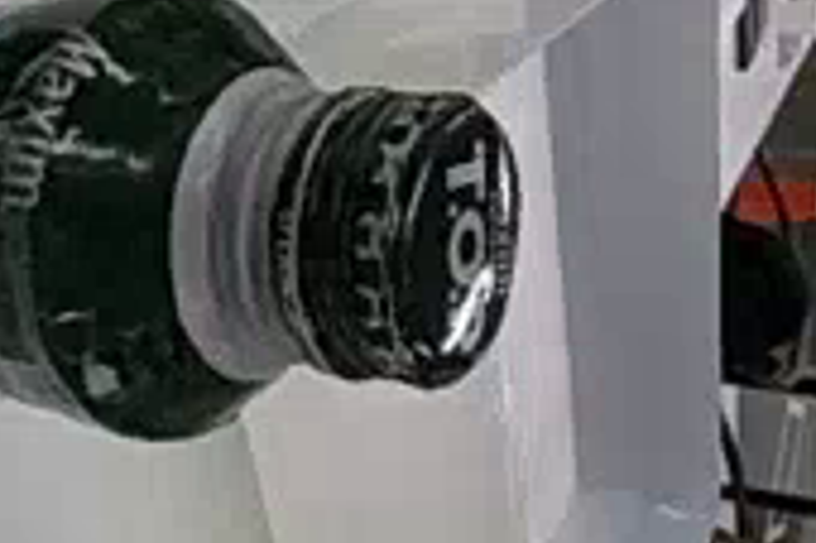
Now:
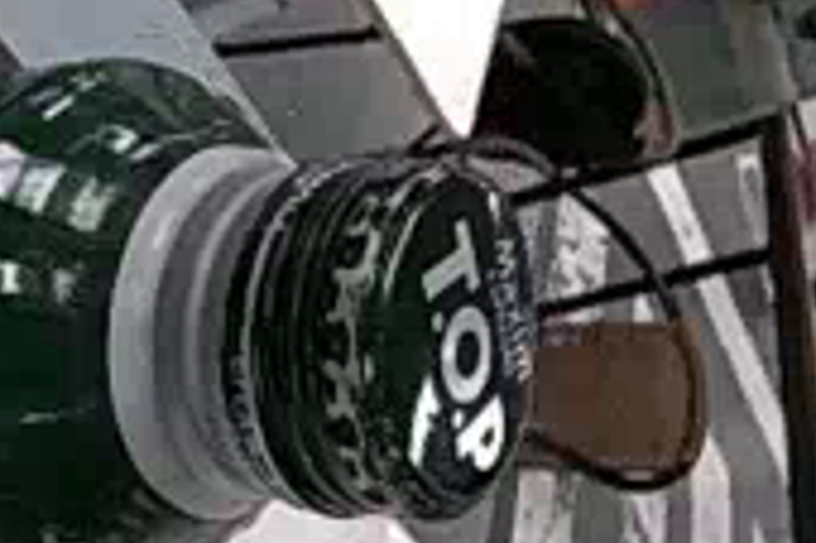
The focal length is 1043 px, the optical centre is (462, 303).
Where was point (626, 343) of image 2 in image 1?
hidden
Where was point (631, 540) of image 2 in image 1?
out of view
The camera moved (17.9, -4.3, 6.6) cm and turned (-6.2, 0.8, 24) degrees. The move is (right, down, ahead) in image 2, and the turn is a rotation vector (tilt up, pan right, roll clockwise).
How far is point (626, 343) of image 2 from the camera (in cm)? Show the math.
Match in image 1: hidden, so can't triangulate
Estimated depth ~ 174.7 cm
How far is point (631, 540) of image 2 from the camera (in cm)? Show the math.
Match in image 1: out of view, so can't triangulate
Estimated depth ~ 345.6 cm
